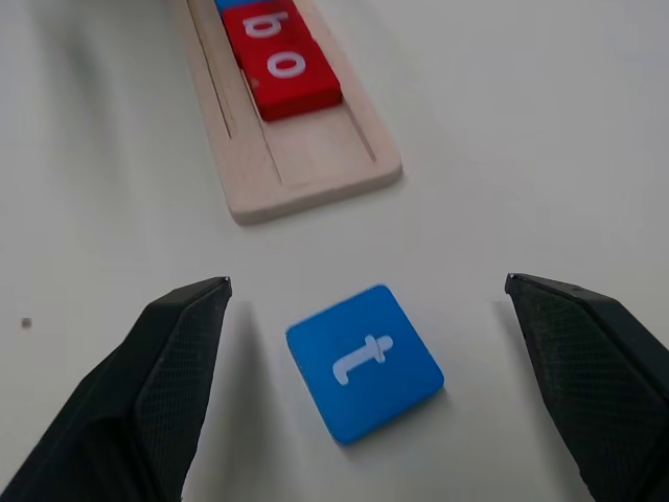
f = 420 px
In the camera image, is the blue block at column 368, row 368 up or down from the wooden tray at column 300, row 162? down
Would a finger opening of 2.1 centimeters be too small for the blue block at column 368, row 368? yes
